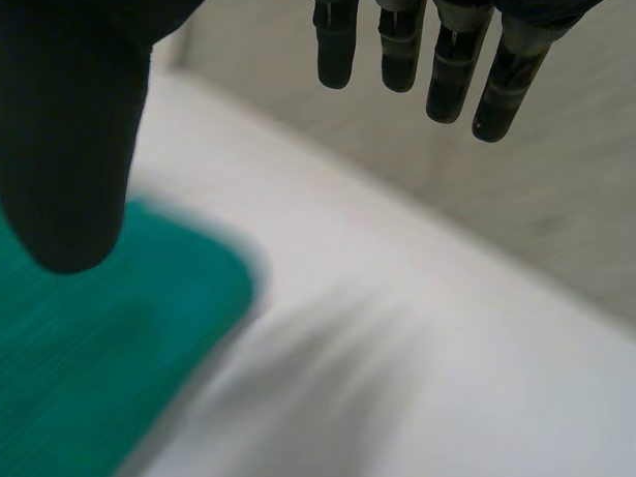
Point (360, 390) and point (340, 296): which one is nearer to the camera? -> point (360, 390)
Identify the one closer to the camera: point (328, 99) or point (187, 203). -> point (187, 203)
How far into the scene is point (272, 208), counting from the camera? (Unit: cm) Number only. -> 47.5
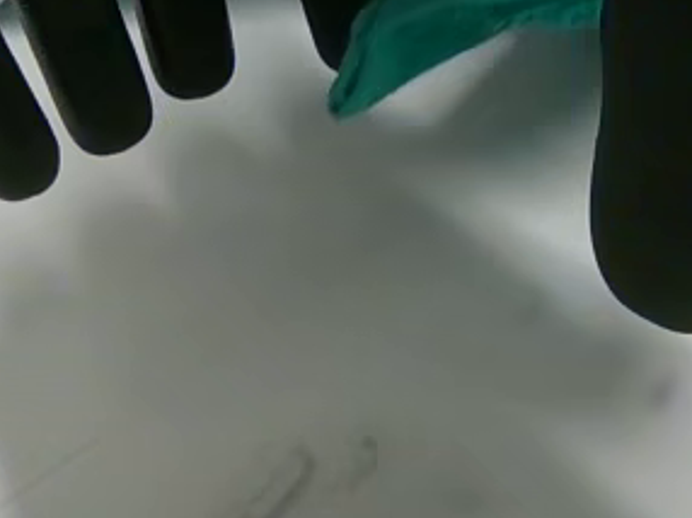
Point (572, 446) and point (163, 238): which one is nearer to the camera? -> point (572, 446)
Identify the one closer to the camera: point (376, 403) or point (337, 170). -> point (376, 403)
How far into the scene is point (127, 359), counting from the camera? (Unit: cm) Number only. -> 17.0
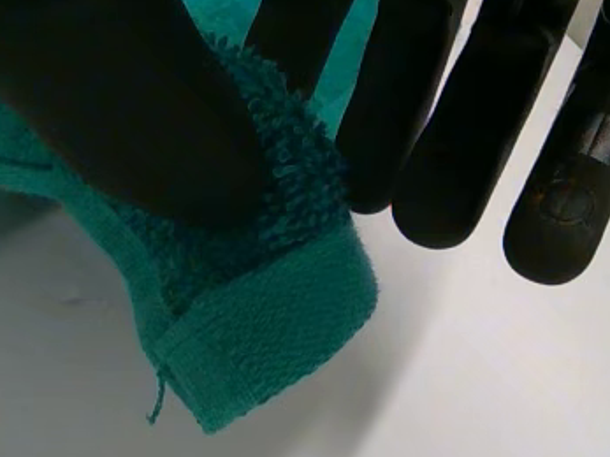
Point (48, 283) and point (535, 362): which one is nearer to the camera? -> point (48, 283)
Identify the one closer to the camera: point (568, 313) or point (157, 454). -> point (157, 454)
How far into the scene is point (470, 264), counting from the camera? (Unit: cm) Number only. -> 33.1
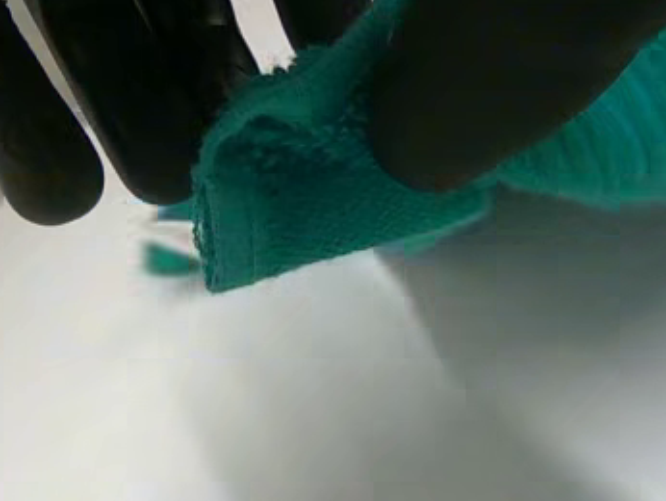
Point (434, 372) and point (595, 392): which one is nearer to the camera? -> point (595, 392)
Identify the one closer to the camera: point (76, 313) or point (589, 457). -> point (589, 457)
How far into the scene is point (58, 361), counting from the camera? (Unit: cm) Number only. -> 42.6
